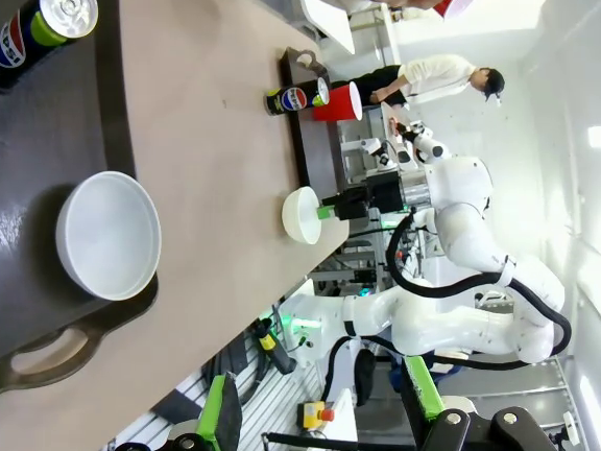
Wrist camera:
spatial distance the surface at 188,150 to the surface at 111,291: 28.2 centimeters.
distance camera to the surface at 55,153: 31.2 centimeters.
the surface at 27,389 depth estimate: 26.4 centimeters.
